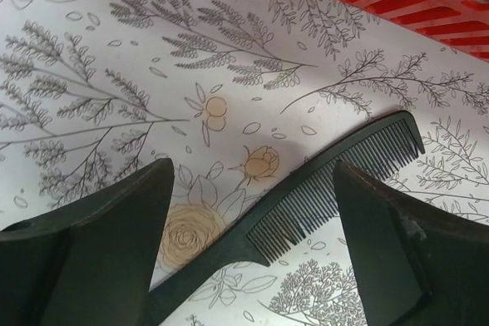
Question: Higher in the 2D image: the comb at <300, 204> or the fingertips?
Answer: the fingertips

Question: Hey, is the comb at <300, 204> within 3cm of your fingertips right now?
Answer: no

